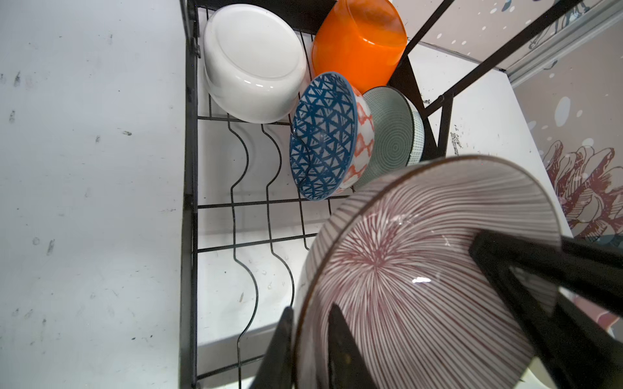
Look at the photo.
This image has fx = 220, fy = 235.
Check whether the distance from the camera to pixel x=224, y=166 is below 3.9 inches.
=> no
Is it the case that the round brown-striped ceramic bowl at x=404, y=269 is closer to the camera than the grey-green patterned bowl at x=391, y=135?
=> yes
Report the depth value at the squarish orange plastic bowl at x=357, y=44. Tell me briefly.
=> 9.6 inches or so.
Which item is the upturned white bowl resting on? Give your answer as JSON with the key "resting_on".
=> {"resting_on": "the dark wire rack"}
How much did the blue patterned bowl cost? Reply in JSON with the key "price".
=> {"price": "can't tell from the photo"}
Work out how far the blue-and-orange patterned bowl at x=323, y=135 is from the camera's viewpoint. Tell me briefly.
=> Roughly 10.6 inches.
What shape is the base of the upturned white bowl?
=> Its base is round.
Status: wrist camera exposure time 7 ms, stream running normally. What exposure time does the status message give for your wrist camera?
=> The status message gives an exposure time of 7 ms.
